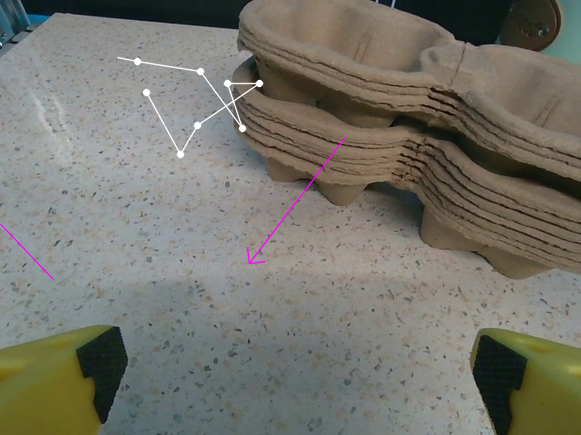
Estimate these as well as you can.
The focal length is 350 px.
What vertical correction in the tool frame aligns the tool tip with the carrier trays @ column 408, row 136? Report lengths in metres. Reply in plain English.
That's 0.032 meters up, gripper frame.
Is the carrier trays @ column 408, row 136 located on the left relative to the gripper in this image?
nope
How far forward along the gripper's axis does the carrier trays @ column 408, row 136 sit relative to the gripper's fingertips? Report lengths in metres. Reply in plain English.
Estimated 0.095 meters.
